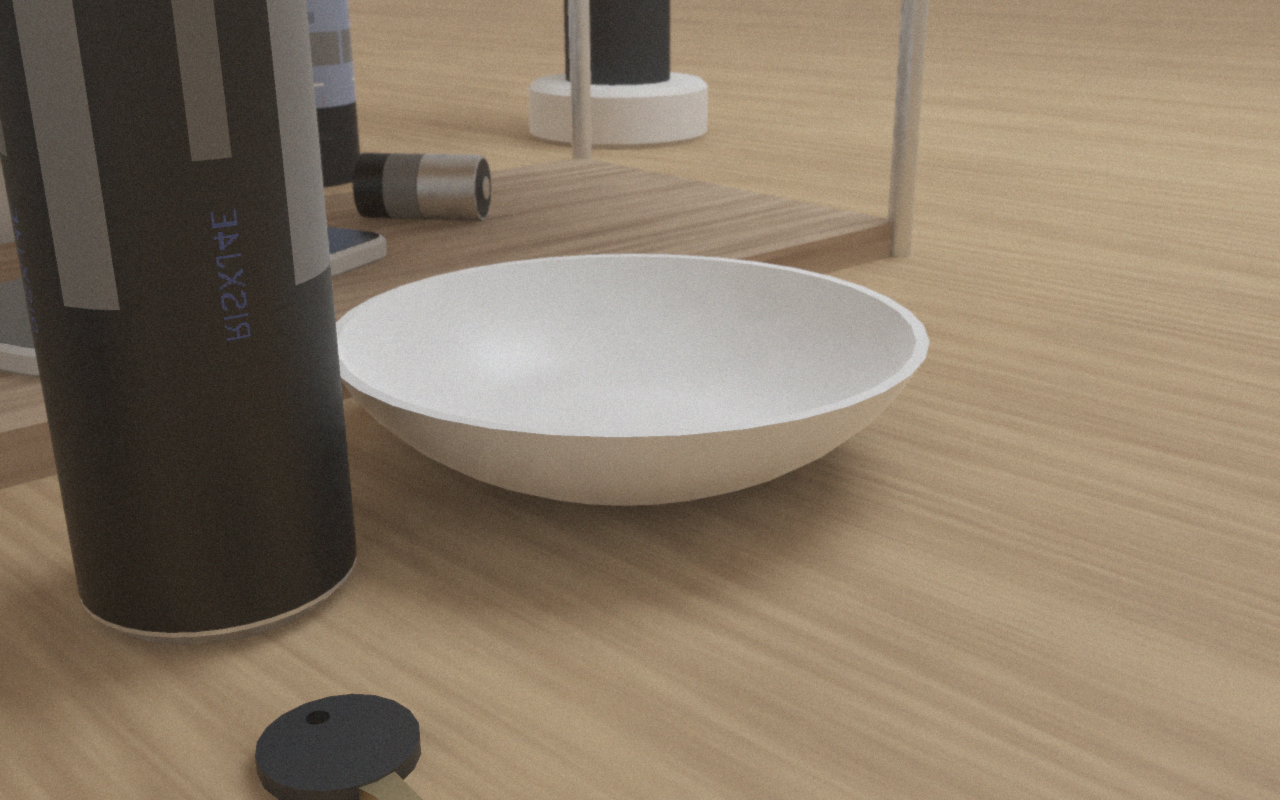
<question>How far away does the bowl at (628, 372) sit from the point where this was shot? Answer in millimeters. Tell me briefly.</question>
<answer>That's 361 millimetres.</answer>
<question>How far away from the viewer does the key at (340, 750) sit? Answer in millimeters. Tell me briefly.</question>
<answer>About 200 millimetres.</answer>
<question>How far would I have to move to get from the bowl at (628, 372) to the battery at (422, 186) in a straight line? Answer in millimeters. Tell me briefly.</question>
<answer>About 176 millimetres.</answer>
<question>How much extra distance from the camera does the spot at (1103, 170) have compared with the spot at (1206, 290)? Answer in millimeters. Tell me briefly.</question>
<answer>224 millimetres, approximately.</answer>
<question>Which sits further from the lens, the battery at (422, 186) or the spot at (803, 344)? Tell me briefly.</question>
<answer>The battery at (422, 186) sits farther back.</answer>
